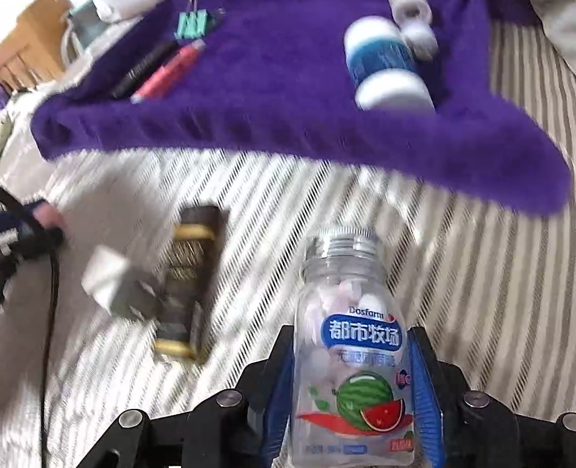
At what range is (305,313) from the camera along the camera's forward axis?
0.108 metres

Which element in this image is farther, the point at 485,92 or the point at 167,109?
the point at 167,109

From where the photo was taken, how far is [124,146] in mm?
217

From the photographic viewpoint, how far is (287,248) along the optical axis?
0.491 feet

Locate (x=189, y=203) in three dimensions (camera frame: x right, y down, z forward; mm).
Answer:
(-55, -17, 179)

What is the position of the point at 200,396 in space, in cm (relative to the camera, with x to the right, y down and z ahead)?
(-4.0, 6.8, 12.8)

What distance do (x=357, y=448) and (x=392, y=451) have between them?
0.038ft

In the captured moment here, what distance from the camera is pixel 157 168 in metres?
0.201

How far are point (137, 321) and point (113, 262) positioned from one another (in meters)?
0.032

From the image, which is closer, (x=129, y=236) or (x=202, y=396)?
(x=202, y=396)

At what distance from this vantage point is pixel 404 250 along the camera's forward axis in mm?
134

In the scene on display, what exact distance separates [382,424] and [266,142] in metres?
0.138

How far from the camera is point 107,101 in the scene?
266 millimetres

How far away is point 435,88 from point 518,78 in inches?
2.71

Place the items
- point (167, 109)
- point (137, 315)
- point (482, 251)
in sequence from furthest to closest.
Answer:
point (167, 109) > point (137, 315) > point (482, 251)

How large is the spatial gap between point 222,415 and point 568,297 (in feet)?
0.460

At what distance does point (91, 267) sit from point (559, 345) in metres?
0.218

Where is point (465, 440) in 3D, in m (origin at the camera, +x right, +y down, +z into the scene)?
(0.037, 0.046, 0.056)

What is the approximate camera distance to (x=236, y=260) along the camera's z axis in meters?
0.154

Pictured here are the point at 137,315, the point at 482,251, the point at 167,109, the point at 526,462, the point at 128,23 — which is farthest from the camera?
the point at 128,23

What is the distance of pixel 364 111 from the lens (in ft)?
0.417

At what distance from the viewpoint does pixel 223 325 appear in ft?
0.463

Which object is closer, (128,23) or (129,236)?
(129,236)
